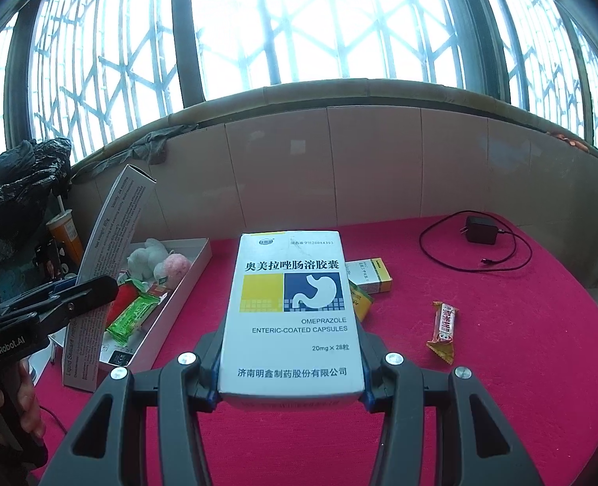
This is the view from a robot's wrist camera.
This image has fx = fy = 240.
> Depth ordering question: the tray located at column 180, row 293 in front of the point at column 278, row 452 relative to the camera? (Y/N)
N
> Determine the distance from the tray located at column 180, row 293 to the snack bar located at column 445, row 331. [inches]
14.3 inches
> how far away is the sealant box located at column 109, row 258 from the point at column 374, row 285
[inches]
12.0 inches
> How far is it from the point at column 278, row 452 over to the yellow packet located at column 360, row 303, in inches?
7.5 inches
